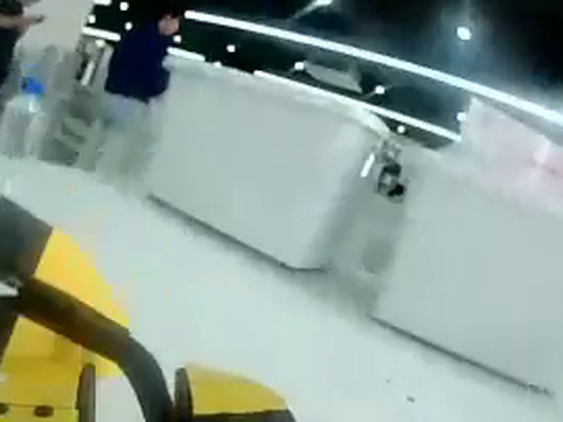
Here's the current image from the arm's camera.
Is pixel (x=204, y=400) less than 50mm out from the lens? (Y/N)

N

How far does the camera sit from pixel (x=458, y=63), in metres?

~4.277m

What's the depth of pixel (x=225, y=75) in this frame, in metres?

~0.735m

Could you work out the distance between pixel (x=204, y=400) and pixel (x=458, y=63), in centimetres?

~487.4cm

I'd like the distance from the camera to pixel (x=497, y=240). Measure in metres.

~0.534m

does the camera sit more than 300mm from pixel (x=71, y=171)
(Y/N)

Y

